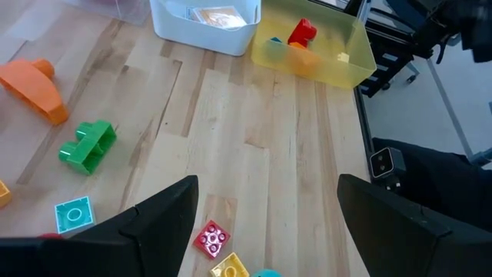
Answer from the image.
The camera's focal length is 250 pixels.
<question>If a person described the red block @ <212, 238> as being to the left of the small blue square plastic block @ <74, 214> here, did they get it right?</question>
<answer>No</answer>
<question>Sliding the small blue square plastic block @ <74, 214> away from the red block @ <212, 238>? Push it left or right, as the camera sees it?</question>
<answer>Left</answer>
